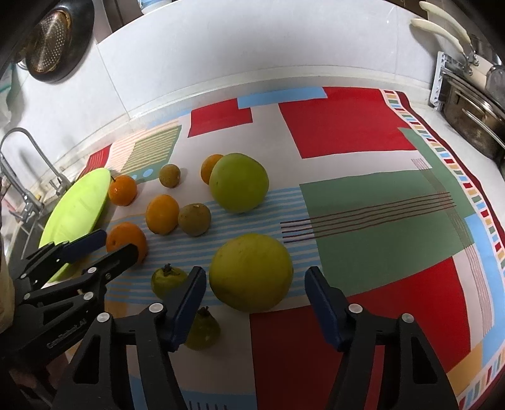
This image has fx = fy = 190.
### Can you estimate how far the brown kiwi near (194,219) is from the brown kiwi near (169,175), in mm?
81 millimetres

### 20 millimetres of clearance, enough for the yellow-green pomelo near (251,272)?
no

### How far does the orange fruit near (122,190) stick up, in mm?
32 millimetres

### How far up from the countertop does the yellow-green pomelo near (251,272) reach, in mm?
43 millimetres

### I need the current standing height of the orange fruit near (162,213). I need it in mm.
27 millimetres

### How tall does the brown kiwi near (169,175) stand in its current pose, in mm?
21 millimetres

